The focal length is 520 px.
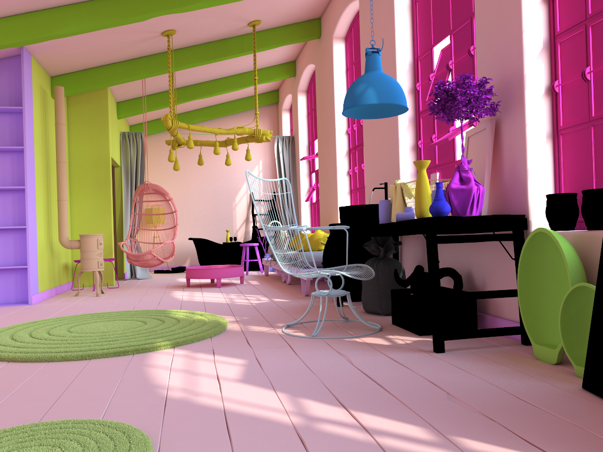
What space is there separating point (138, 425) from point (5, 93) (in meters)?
5.74

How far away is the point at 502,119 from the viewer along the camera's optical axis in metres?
3.54

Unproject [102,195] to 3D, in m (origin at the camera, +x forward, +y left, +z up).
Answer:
(8.41, 3.20, 0.60)

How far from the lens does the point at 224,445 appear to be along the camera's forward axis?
1.84 meters

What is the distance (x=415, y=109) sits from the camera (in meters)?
5.36

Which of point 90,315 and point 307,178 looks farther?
point 307,178

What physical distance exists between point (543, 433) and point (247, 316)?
3226 millimetres

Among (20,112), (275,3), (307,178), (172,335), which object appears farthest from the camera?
(307,178)

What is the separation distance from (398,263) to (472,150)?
4.21 ft

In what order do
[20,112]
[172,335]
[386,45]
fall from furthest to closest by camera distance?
1. [20,112]
2. [386,45]
3. [172,335]

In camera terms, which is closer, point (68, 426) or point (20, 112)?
point (68, 426)

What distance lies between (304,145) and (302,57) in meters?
1.62

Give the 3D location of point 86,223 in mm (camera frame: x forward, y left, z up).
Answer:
(8363, 3447, 139)

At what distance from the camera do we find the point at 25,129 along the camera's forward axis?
6.18 metres

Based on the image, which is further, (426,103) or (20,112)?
(20,112)

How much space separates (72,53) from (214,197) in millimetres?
5502

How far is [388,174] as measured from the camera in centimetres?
561

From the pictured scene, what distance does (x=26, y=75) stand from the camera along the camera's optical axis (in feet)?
20.5

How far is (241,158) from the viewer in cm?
1214

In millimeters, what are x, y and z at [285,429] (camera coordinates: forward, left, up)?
(1983, 59, -750)

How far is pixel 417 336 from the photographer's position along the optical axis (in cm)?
364

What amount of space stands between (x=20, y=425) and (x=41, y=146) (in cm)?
563

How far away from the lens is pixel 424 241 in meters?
4.78
